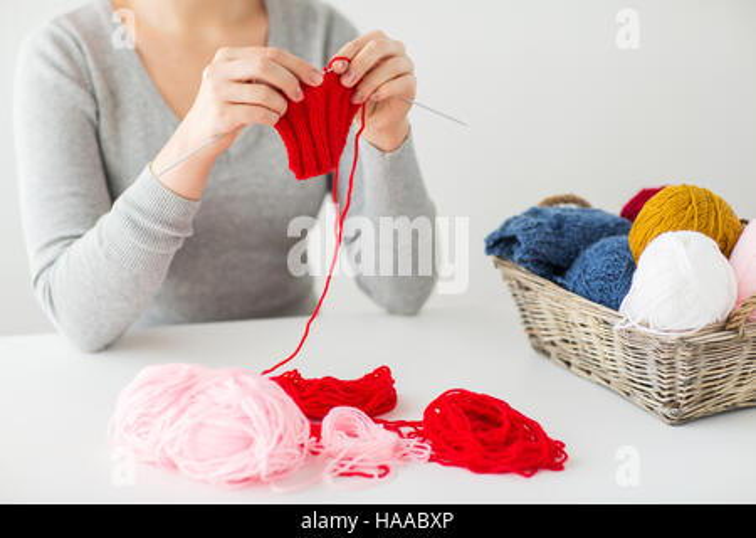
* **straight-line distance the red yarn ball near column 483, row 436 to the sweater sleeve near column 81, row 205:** 57.9 cm.
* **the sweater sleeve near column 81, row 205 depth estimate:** 129.5 cm.
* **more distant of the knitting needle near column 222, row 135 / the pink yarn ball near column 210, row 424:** The knitting needle.
